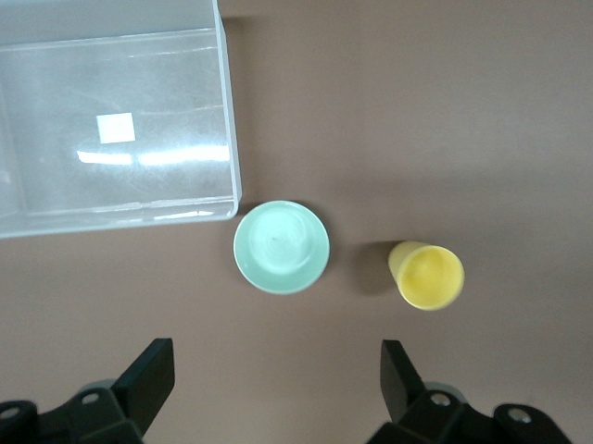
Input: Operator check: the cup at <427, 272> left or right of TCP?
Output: Right.
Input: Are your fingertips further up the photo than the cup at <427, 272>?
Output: No.
